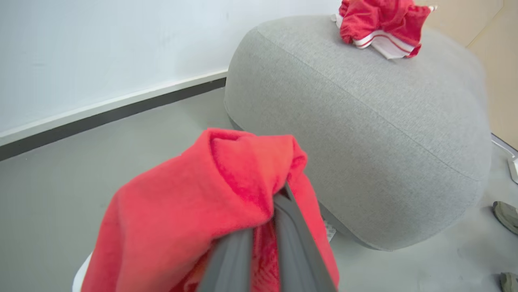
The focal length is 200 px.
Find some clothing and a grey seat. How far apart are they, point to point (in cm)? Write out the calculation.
Clothing: pixel (200, 198), depth ≈ 7.4 cm
Grey seat: pixel (383, 118), depth ≈ 31.6 cm
Difference across the image ≈ 23.6 cm
Depth difference = 31.6 - 7.4 = 24.2 cm
Straight-line distance = sqrt(difference across the image^2 + depth difference^2) = sqrt(23.6^2 + 24.2^2) = 33.8 cm
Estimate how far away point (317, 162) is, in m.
0.40
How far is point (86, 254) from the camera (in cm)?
36.7
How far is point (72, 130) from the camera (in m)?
0.49
